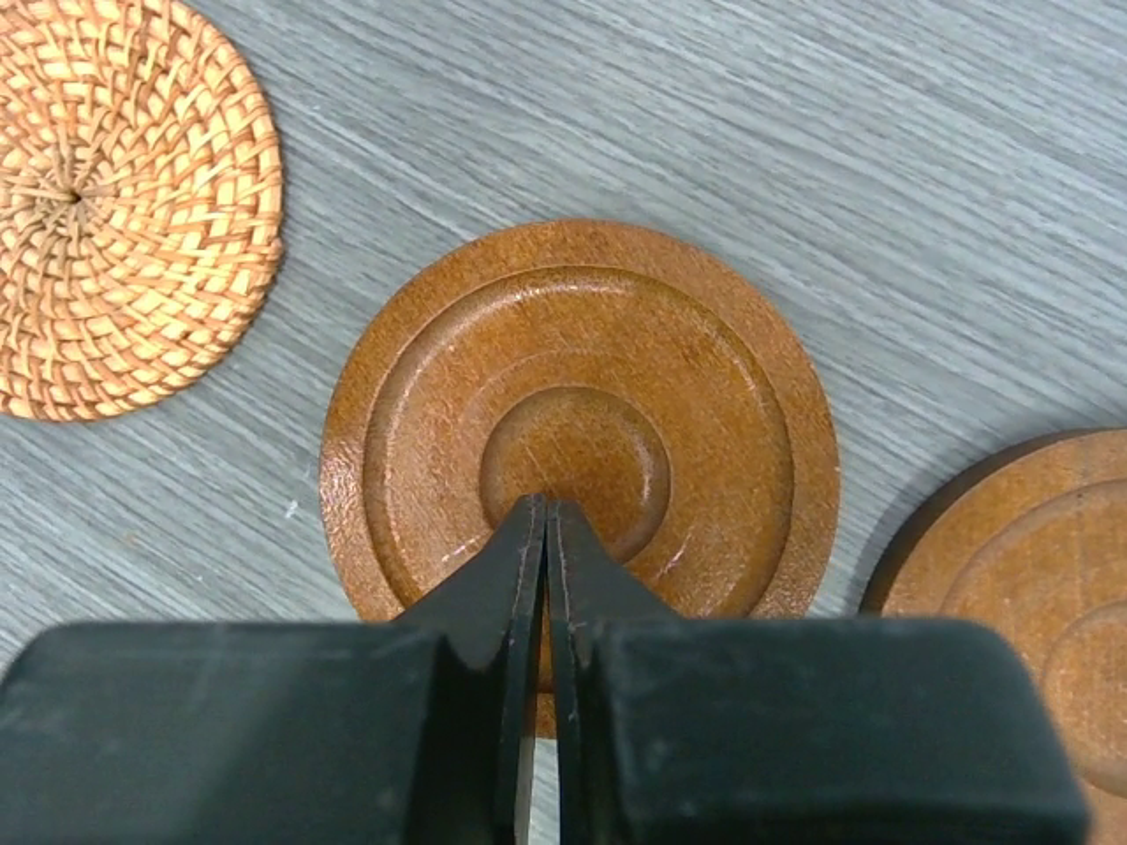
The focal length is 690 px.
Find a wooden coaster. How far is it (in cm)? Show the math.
Pixel: (592, 361)
Opposite edges: (325, 421), (827, 416)
Size in the image = √((827 - 325)² + (421 - 416)²) = 502 px
True size ≈ 10.6 cm
Depth = focal length · true size / size in the image = 690 · 10.6 / 502 = 14.6 cm
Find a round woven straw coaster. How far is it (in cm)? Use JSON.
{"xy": [143, 166], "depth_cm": 16.1}
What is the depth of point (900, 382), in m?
0.149
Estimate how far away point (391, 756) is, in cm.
3.2
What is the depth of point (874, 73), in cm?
15.0
